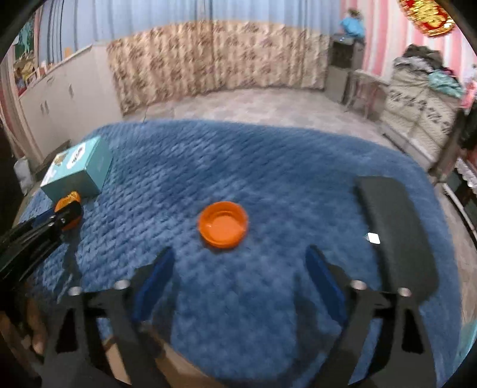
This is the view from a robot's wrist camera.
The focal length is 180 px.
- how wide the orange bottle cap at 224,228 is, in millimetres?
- Maybe 44 mm.
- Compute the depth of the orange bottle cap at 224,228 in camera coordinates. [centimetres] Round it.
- It's roughly 16 cm from the lens.
